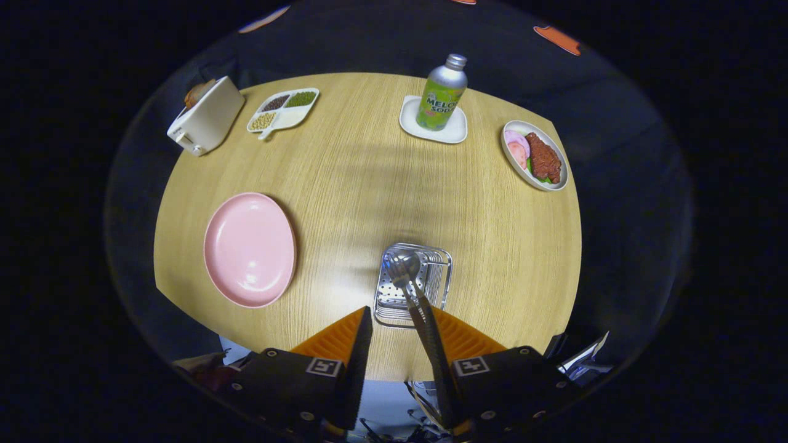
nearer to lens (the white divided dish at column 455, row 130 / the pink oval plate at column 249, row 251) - the pink oval plate
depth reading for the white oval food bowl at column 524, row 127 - 34.4 centimeters
